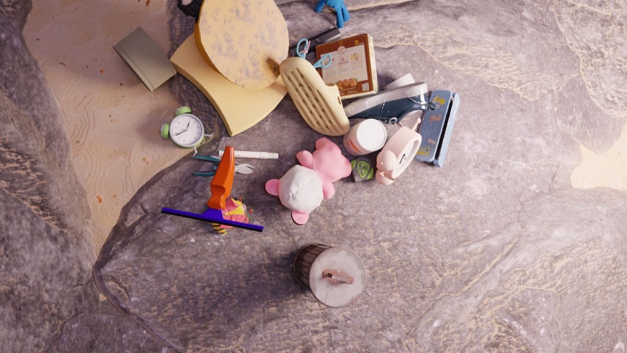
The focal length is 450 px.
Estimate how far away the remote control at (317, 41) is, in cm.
117.6
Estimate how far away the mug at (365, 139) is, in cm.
114.4
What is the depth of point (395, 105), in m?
1.096
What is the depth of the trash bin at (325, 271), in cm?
104.6
